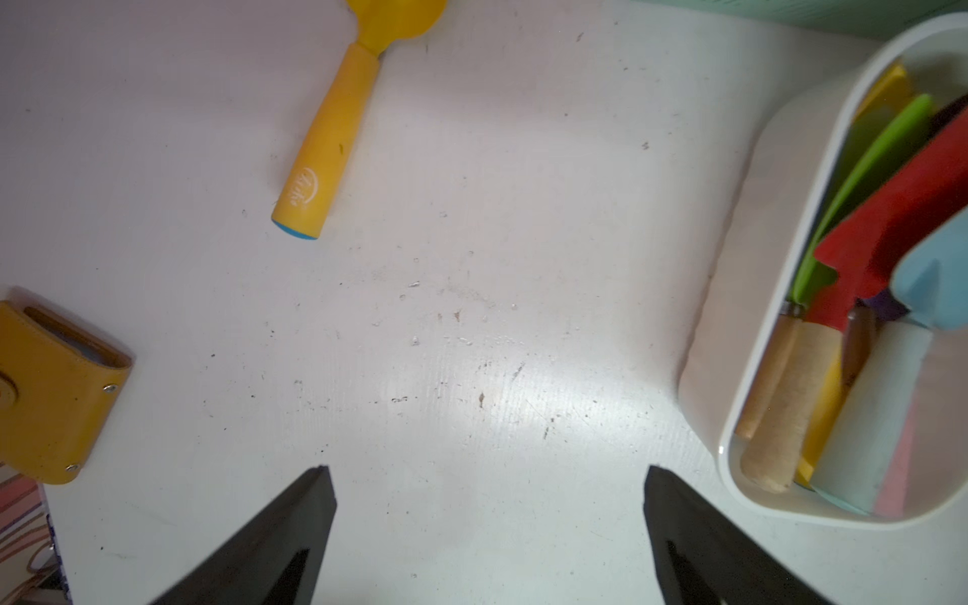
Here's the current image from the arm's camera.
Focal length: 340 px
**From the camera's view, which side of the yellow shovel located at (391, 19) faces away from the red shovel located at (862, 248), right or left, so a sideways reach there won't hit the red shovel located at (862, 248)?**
left

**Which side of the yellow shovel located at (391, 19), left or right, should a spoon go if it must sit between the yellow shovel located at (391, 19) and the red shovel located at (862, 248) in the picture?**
right

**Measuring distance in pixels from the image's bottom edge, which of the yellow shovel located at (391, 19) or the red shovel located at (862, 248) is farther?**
the yellow shovel

